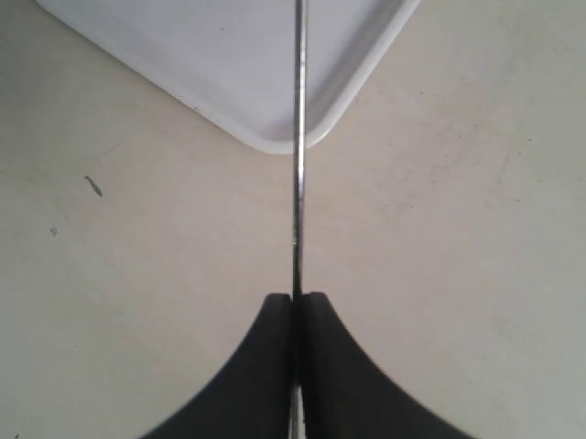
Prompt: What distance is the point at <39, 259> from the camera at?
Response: That's 24.2 centimetres.

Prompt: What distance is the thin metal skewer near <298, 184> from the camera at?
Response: That's 22.7 centimetres.

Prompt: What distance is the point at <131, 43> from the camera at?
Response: That's 24.4 centimetres.

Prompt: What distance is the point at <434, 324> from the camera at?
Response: That's 21.8 centimetres.

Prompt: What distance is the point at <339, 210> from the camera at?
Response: That's 22.6 centimetres.

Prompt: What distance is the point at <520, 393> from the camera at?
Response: That's 21.2 centimetres.

